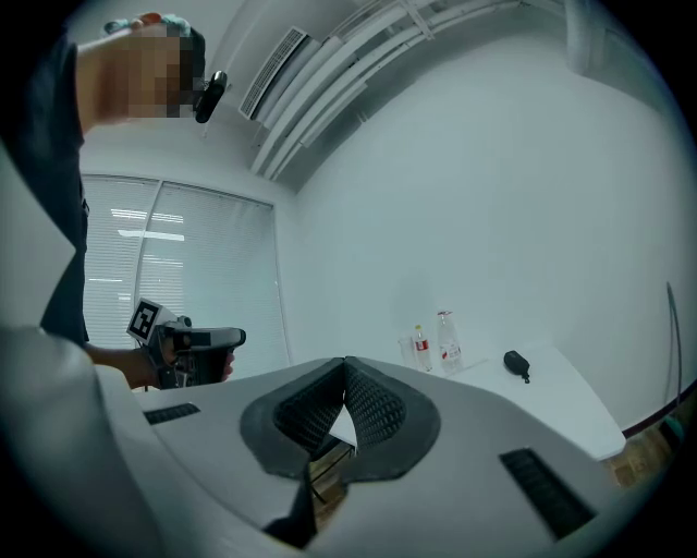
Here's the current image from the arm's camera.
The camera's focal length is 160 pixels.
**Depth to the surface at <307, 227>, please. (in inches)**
64.3

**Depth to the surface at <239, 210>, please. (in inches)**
52.3

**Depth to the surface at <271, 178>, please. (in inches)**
64.0

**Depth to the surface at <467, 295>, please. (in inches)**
27.7

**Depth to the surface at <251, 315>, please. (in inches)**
46.7

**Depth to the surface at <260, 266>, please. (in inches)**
53.4

